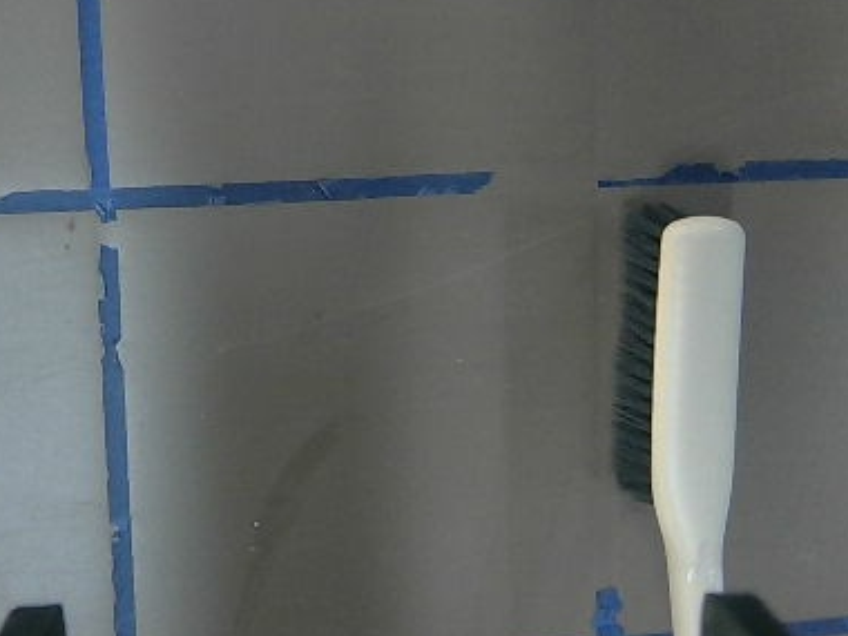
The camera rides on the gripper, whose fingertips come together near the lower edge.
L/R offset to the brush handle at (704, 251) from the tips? 16.6 centimetres right
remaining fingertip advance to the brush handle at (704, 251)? 30.5 centimetres
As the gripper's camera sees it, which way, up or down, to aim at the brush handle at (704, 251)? Up
